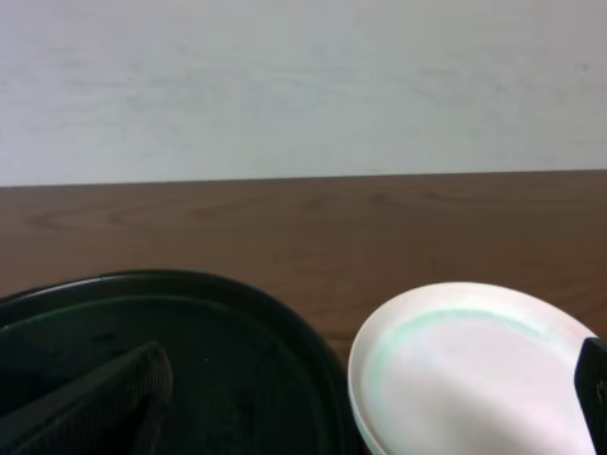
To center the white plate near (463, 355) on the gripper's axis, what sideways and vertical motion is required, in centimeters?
The sideways and vertical offset from the gripper's axis to the white plate near (463, 355) is 7.5 centimeters to the right and 15.3 centimeters down.
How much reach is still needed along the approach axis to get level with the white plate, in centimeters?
For the fingertips to be even with the white plate, the arm must advance 17.7 centimeters.
